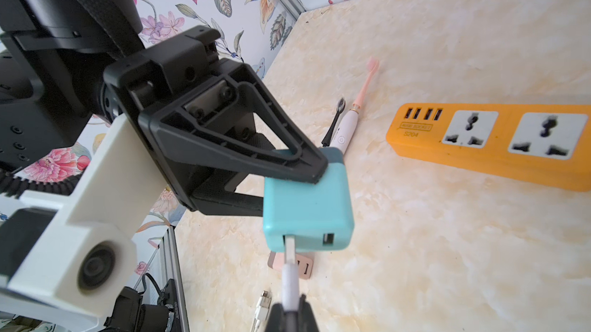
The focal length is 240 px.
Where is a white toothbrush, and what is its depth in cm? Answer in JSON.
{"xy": [348, 123], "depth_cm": 34.2}
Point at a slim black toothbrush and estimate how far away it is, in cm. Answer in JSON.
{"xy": [341, 102], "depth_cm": 37.1}
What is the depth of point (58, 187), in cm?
10.9
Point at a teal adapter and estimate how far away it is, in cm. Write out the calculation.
Position in the image: (308, 210)
Edges: (263, 210), (349, 195)
Apparent size = sqrt((349 - 263)^2 + (210 - 195)^2) = 87 px
True size ≈ 3.8 cm
Distance = focal length * true size / apparent size = 240 * 3.8 / 87 = 10.5 cm
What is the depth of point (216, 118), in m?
0.120
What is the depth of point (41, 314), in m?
0.091
